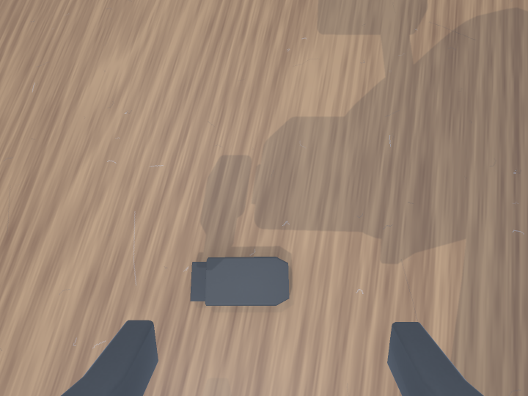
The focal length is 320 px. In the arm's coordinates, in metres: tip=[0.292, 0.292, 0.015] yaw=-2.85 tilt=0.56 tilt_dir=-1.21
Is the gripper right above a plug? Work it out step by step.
Plug: pixel (240, 281)
Spot straight below the gripper: (275, 326)
Error right in the image ≈ -0.017 m
Error up in the image ≈ 0.021 m
Image right, in the arm's axes = (cos(yaw), sin(yaw)) = (cos(-2.85), sin(-2.85)) = (-0.958, -0.287)
Image up, in the arm's axes = (-sin(yaw), cos(yaw)) = (0.287, -0.958)
Move = error right × image right + error up × image up = -0.017 × (-0.958, -0.287) + 0.021 × (0.287, -0.958) = (0.022, -0.015) m
Target = tip + move = (0.292, 0.292) + (0.022, -0.015) = (0.314, 0.277) m
Distance to move = √(0.022² + (-0.015)²) = 0.027 m
Lined up (within 0.02 m)? 0.027 ≥ 0.02, so no
